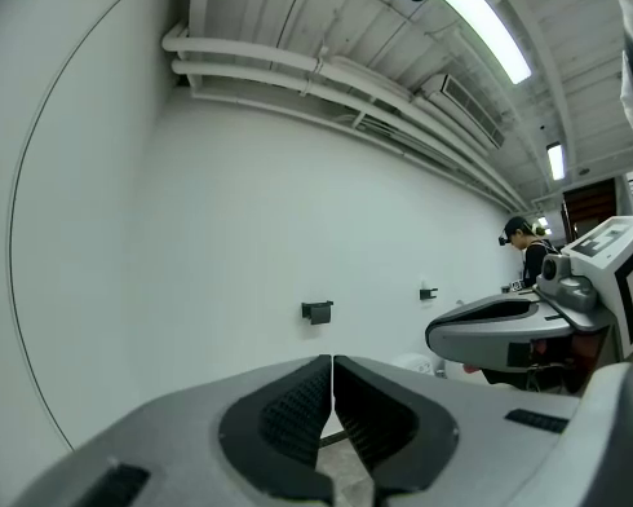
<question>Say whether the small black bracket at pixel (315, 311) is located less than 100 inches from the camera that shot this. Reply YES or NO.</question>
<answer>YES.</answer>
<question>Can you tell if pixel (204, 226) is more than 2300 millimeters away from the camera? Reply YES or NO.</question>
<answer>NO.</answer>
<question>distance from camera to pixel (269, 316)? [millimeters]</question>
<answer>Its depth is about 1108 millimeters.</answer>
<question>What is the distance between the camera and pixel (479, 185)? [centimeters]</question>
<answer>236.2 centimeters or so.</answer>
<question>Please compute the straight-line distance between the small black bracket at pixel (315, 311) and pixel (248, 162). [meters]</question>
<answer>I'd say 1.045 meters.</answer>
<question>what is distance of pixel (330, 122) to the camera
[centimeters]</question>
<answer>Roughly 140.0 centimeters from the viewpoint.</answer>
